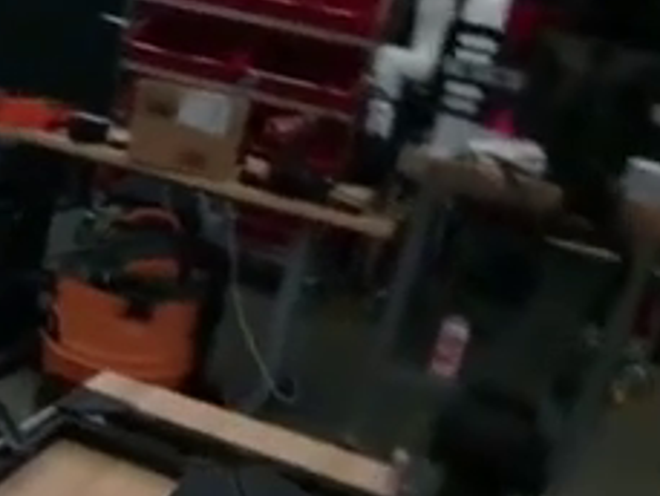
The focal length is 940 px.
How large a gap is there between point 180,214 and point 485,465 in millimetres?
2587

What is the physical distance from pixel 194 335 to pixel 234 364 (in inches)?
15.95

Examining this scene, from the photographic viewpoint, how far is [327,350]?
3904mm

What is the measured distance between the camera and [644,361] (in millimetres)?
4614

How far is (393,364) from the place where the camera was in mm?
3245

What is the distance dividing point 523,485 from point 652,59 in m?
0.371

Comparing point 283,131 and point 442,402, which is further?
point 283,131

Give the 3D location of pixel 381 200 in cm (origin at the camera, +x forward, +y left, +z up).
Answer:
(321.9, -15.7, 14.9)

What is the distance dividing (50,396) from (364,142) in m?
1.306

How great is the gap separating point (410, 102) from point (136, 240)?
96.1 cm

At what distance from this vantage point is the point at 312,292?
3602mm

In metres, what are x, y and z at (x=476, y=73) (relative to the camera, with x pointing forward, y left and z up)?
(2.827, -0.397, 0.483)

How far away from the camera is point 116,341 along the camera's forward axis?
2925 mm

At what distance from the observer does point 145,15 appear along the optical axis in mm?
4376

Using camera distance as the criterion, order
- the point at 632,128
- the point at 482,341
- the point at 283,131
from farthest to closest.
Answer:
the point at 283,131 > the point at 482,341 > the point at 632,128

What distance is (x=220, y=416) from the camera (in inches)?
38.30

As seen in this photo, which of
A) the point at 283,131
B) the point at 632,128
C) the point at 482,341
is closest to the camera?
the point at 632,128

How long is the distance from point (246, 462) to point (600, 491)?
2.718 m

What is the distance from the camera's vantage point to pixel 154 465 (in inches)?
32.50

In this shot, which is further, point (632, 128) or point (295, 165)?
point (295, 165)

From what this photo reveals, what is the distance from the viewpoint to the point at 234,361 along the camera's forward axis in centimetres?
345.1

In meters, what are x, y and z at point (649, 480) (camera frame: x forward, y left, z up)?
(3.569, -1.145, -0.855)
